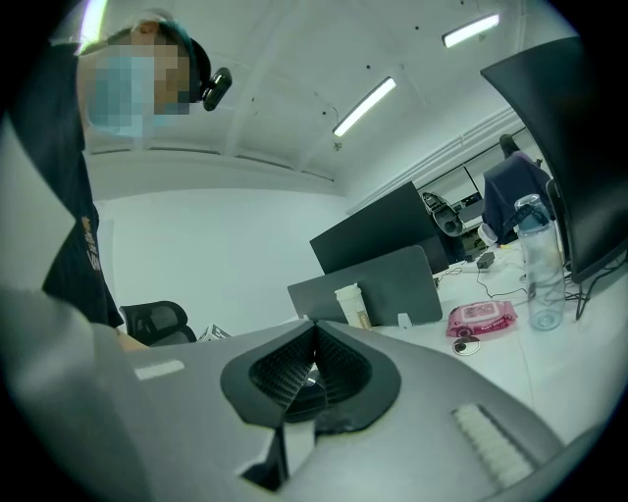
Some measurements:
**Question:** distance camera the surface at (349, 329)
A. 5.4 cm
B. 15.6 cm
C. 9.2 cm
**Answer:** C.

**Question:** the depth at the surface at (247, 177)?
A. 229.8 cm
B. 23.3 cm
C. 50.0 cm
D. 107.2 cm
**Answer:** A.

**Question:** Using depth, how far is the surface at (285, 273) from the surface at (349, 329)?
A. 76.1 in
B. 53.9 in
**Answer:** A.

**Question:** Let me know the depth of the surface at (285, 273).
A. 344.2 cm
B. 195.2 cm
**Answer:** B.

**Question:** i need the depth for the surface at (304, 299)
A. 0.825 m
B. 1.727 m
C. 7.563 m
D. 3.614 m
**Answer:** A.

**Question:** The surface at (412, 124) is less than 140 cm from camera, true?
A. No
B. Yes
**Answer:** A.

